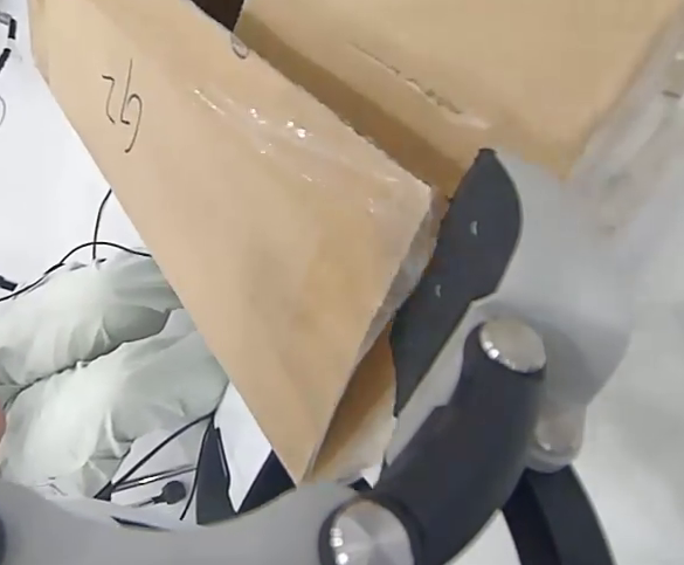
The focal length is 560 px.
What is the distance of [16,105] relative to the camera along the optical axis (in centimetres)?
234.1

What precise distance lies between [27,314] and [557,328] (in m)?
0.958

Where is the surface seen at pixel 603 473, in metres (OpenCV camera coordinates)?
(0.112, 0.082, 0.295)

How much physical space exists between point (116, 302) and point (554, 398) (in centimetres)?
84.6

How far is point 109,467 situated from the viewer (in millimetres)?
830

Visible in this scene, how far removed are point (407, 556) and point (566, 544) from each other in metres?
0.032

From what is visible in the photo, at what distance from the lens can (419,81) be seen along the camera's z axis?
0.448ft

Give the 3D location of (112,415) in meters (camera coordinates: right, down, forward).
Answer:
(-0.324, 0.195, 0.789)

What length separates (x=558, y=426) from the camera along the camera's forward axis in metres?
0.091

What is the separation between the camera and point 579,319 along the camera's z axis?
8.9 cm

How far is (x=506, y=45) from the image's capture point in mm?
124

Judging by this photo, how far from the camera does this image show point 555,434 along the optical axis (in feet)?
0.295

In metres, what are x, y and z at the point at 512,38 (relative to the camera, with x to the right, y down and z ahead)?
(0.037, -0.052, 0.123)

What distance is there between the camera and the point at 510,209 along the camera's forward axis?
3.76 inches

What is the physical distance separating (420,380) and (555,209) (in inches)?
1.33

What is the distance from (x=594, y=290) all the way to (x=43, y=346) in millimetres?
934

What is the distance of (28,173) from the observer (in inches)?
87.50
